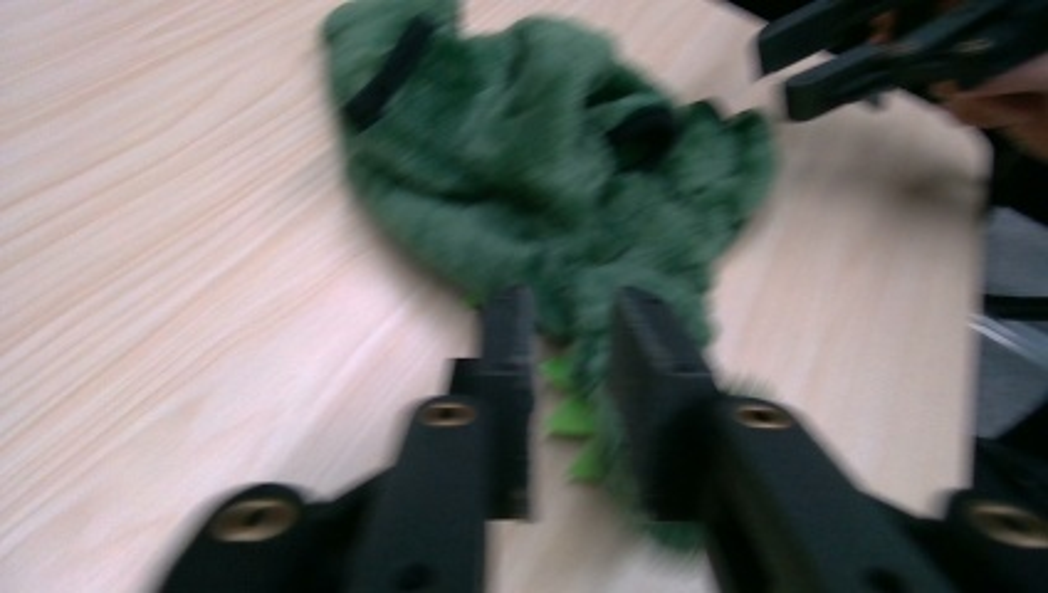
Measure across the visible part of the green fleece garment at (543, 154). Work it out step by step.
Physical span ≈ 12.6 cm
Opposite edges: (422, 263), (636, 72)
Apparent span = √((636 - 422)² + (263 - 72)²) = 287 px
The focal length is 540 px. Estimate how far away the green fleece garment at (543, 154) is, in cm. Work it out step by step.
Distance = focal length × physical span / apparent span = 540 × 12.6 / 287 = 23.7 cm
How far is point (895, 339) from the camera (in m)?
0.253
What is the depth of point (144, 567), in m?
0.150
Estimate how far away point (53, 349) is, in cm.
17.6
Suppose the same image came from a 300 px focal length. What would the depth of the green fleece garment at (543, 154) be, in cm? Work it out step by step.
Distance = focal length × physical span / apparent span = 300 × 12.6 / 287 = 13.2 cm
